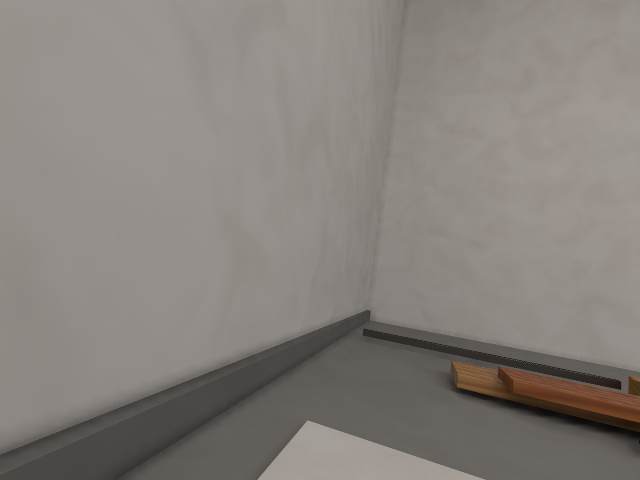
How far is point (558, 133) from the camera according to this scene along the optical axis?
3252mm

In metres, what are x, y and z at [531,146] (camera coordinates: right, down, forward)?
(2.449, -1.083, 3.318)

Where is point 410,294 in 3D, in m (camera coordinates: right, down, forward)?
(1.099, 0.662, 3.479)

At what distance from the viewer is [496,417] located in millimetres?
1162

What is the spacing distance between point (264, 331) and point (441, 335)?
2.640m

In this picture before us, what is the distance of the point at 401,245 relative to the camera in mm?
3607

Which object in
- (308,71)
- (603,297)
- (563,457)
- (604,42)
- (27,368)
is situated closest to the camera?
(27,368)

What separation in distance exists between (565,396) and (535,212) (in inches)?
104.33

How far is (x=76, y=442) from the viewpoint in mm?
500

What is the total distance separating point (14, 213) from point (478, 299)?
366.9 centimetres

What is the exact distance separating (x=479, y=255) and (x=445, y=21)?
321.1cm

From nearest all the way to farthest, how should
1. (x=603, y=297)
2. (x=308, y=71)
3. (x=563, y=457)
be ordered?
(x=563, y=457) → (x=308, y=71) → (x=603, y=297)

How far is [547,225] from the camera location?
3.142m

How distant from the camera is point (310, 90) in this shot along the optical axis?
139.3 cm

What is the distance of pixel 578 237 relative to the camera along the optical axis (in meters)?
3.036

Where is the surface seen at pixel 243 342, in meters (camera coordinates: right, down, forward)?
(-0.281, 0.377, 1.053)

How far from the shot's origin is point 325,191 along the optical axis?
1735mm

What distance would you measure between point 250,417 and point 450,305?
2990 mm

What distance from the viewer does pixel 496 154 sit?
3.424 metres

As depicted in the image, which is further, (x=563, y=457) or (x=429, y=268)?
(x=429, y=268)

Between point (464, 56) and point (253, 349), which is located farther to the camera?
point (464, 56)

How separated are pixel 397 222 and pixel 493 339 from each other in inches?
66.17

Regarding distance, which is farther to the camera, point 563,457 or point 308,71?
point 308,71
